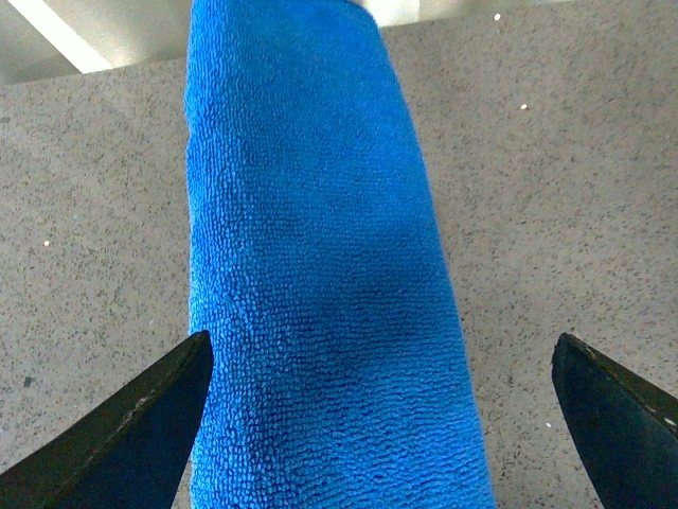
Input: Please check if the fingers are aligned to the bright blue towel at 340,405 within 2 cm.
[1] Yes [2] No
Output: [2]
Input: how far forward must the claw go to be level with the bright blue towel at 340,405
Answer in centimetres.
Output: 1.9 cm.
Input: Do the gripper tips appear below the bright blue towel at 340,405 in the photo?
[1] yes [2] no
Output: [2]
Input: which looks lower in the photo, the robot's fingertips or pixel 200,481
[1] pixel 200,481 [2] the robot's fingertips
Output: [1]
